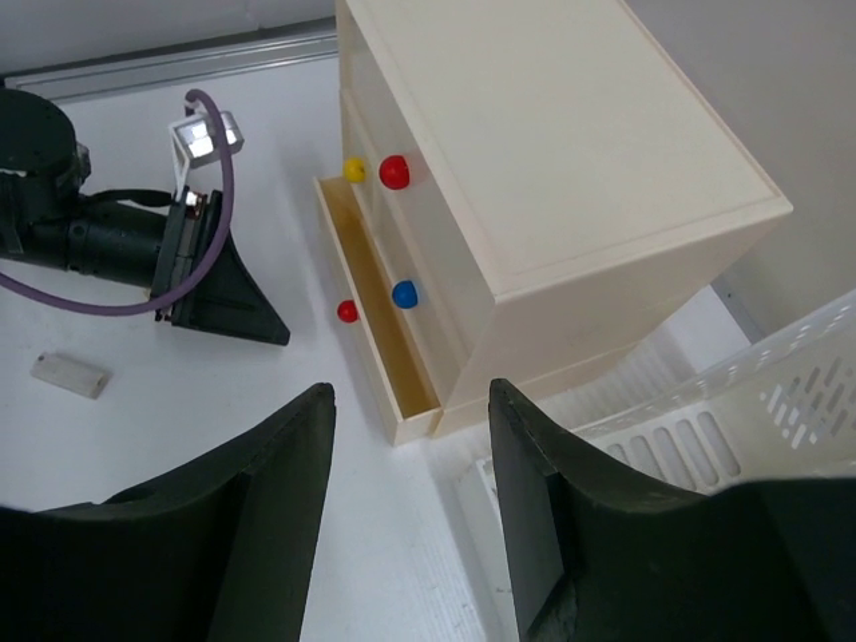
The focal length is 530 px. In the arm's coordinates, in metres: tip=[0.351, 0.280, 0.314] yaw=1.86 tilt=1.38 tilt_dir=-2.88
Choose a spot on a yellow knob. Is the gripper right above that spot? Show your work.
Yellow knob: at (355, 167)
Spot straight below the gripper: (370, 533)
Offset right in the picture ≈ -0.028 m
Offset up in the picture ≈ 0.236 m
Picture right, in the arm's axes = (cos(yaw), sin(yaw)) = (cos(1.86), sin(1.86)) = (-0.285, 0.958)
Picture up, in the arm's axes = (-sin(yaw), cos(yaw)) = (-0.958, -0.285)
Move = offset right × picture right + offset up × picture up = -0.028 × (-0.285, 0.958) + 0.236 × (-0.958, -0.285) = (-0.218, -0.094) m
New position = tip + move = (0.351, 0.280) + (-0.218, -0.094) = (0.133, 0.186) m
Length of the move = √((-0.218)² + (-0.094)²) = 0.237 m
Lined up (within 0.02 m)? 0.237 ≥ 0.02, so no
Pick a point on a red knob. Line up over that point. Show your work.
Red knob: at (393, 170)
Spot straight below the gripper: (370, 533)
Offset right in the picture ≈ -0.003 m
Offset up in the picture ≈ 0.159 m
Picture right, in the arm's axes = (cos(yaw), sin(yaw)) = (cos(1.86), sin(1.86)) = (-0.285, 0.958)
Picture up, in the arm's axes = (-sin(yaw), cos(yaw)) = (-0.958, -0.285)
Move = offset right × picture right + offset up × picture up = -0.003 × (-0.285, 0.958) + 0.159 × (-0.958, -0.285) = (-0.151, -0.048) m
New position = tip + move = (0.351, 0.280) + (-0.151, -0.048) = (0.200, 0.232) m
Length of the move = √((-0.151)² + (-0.048)²) = 0.158 m
Lined up to begin with (within 0.02 m)? 0.158 ≥ 0.02, so no
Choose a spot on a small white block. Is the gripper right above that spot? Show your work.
Small white block: at (67, 373)
Spot straight below the gripper: (370, 533)
Offset right in the picture ≈ -0.245 m
Offset up in the picture ≈ 0.114 m
Picture right, in the arm's axes = (cos(yaw), sin(yaw)) = (cos(1.86), sin(1.86)) = (-0.285, 0.958)
Picture up, in the arm's axes = (-sin(yaw), cos(yaw)) = (-0.958, -0.285)
Move = offset right × picture right + offset up × picture up = -0.245 × (-0.285, 0.958) + 0.114 × (-0.958, -0.285) = (-0.039, -0.267) m
New position = tip + move = (0.351, 0.280) + (-0.039, -0.267) = (0.312, 0.013) m
Length of the move = √((-0.039)² + (-0.267)²) = 0.270 m
Lined up (within 0.02 m)? 0.270 ≥ 0.02, so no
